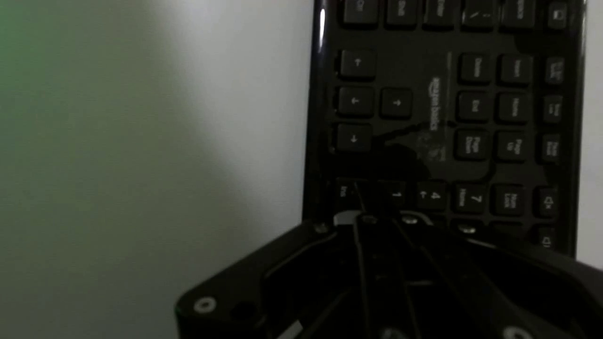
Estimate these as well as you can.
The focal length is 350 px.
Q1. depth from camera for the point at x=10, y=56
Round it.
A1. Approximately 7 in

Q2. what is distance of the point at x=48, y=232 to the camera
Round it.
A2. Approximately 7 in

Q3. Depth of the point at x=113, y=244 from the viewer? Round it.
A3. Approximately 7 in

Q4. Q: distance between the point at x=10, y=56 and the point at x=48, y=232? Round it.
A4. Approximately 4 in

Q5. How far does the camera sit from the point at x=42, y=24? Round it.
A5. Approximately 7 in

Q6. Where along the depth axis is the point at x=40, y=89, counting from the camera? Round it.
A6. Approximately 7 in

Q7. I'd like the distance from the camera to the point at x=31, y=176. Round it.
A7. Approximately 7 in

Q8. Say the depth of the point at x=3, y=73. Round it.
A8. Approximately 7 in

